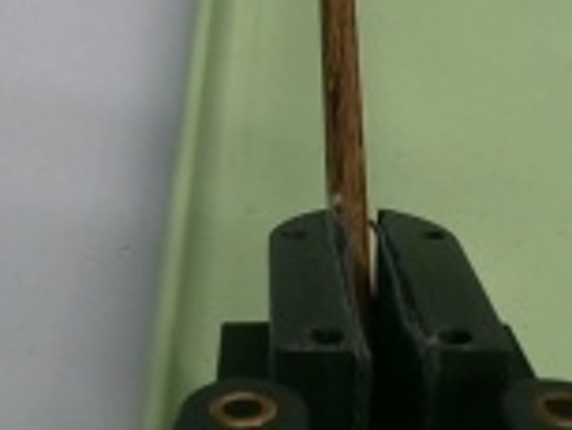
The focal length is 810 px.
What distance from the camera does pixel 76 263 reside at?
0.441 ft

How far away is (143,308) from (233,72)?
0.189ft

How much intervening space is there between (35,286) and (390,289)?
65 mm

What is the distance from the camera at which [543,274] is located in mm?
160

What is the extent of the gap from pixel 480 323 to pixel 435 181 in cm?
8.8

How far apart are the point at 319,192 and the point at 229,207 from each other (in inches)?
0.75

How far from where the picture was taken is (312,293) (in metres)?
0.087

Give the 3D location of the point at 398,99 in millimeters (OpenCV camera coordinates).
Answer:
(24, -25, 177)

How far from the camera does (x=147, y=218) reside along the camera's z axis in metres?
0.143

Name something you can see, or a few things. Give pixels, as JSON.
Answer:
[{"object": "stick", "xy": [342, 69]}]

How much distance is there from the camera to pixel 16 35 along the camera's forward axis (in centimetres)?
15.9

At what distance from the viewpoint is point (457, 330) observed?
0.080 m

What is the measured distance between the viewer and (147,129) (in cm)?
15.5

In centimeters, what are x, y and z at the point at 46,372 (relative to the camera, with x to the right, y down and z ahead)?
(-3.6, 2.4, 12.2)

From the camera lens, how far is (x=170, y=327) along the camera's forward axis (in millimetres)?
119
